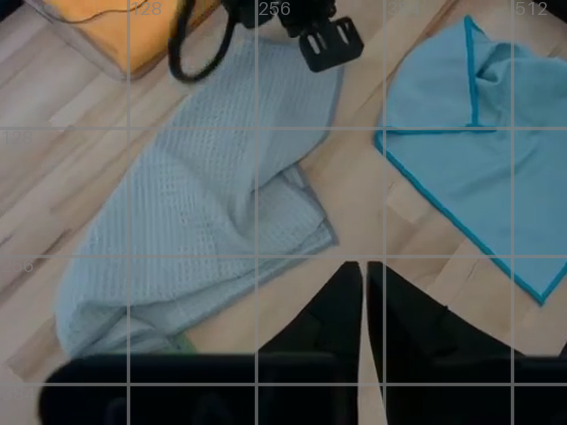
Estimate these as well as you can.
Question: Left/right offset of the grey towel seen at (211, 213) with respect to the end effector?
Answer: left: 13.3 centimetres

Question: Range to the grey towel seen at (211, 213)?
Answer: 39.1 centimetres

